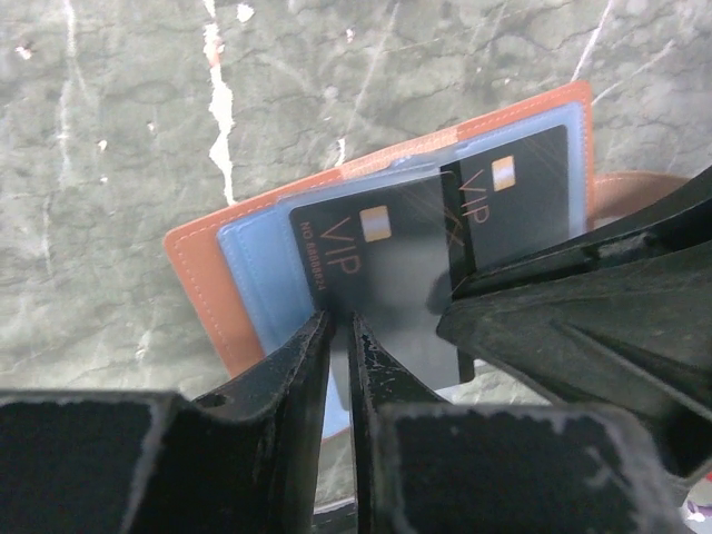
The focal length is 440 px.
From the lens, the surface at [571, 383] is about 13.6 cm away.
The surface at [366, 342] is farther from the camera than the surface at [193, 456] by 8.1 cm.
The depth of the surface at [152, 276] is 13.4 cm.
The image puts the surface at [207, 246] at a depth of 13.5 cm.
